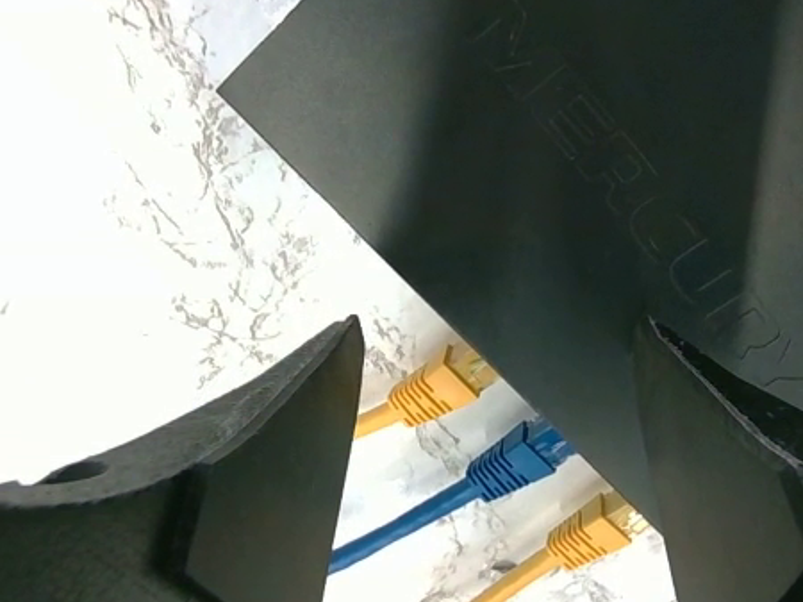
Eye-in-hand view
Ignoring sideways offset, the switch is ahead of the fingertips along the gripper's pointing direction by 2.3 centimeters.
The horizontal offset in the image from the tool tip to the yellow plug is 1.7 centimeters left.
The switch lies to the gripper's right.
